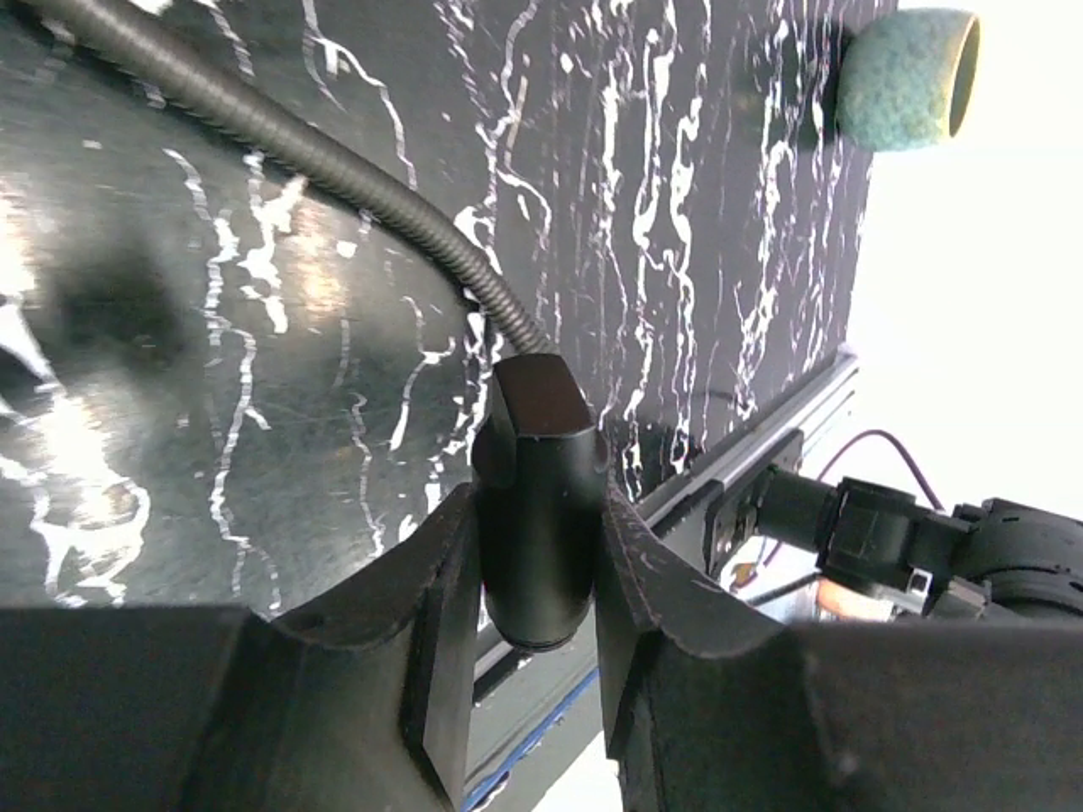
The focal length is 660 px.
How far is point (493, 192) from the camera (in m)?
0.266
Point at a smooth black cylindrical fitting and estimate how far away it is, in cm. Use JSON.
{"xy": [538, 447], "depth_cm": 10.6}
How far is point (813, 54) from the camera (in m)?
0.482
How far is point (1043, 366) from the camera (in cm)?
68.9
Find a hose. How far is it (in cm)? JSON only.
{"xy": [119, 29], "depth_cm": 15.0}
